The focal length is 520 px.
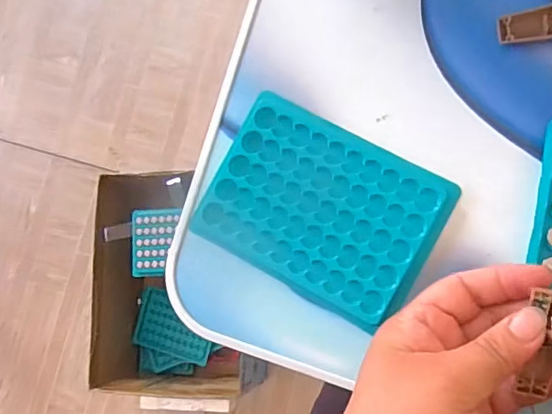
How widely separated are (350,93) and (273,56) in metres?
0.05

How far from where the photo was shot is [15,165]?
99.4 cm

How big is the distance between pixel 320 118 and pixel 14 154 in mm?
843

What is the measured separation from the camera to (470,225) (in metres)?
0.28

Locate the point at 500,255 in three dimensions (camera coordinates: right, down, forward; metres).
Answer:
(0.121, 0.026, 0.267)

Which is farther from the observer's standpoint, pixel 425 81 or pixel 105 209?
pixel 105 209

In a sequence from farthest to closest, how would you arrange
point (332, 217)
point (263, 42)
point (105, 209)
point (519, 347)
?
point (105, 209)
point (263, 42)
point (332, 217)
point (519, 347)

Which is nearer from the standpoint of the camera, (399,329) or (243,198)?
(399,329)

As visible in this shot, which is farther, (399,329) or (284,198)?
(284,198)

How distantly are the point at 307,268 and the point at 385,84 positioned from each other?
11.4cm

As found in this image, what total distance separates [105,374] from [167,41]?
547 mm

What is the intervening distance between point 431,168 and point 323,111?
0.07 metres

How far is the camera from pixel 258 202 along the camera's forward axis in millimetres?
300

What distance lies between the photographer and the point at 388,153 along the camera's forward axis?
288 mm

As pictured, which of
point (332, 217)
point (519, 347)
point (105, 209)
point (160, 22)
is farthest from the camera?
point (160, 22)

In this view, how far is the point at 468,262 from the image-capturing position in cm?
27.2

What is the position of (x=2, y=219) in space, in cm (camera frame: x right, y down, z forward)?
(-47.9, 2.4, 99.7)

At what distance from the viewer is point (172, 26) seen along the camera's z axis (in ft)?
3.04

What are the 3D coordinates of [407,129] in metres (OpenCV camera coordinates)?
(0.075, -0.044, 0.290)

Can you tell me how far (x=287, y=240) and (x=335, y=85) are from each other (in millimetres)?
95

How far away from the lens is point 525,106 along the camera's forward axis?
0.896ft

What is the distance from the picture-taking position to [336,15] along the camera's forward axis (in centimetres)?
30.7

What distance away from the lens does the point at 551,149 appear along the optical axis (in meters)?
0.26
